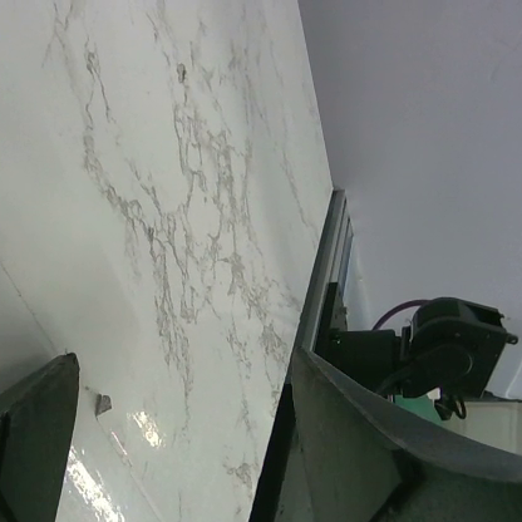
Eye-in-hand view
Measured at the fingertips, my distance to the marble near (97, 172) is 7.9 cm.
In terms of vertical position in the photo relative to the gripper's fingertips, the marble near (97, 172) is further up.
